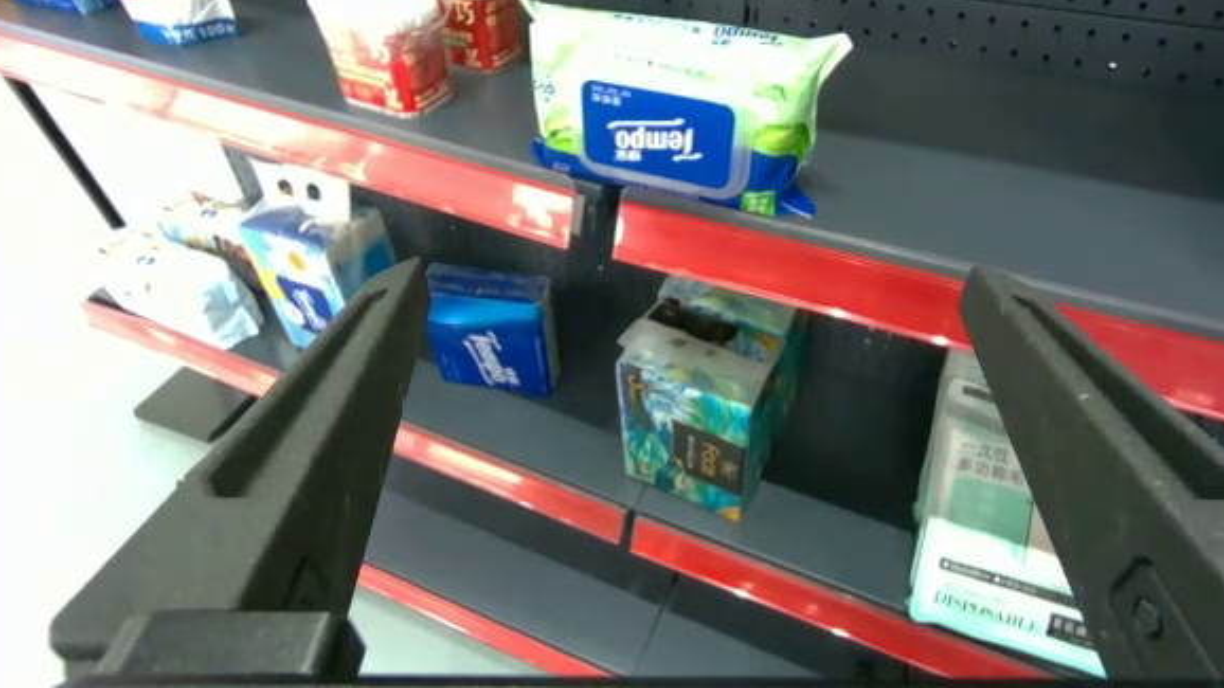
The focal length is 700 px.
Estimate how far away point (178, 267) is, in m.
0.814
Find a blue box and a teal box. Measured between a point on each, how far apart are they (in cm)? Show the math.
Blue box: pixel (490, 318), depth ≈ 72.1 cm
Teal box: pixel (316, 255), depth ≈ 70.1 cm
Difference in the image plane ≈ 18.3 cm
Depth difference = 72.1 − 70.1 = 2.0 cm
Distance = √(difference in the image plane² + depth difference²) = √(18.3² + 2.0²) = 18.4 cm
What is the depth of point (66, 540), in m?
1.106
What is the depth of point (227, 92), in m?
0.543
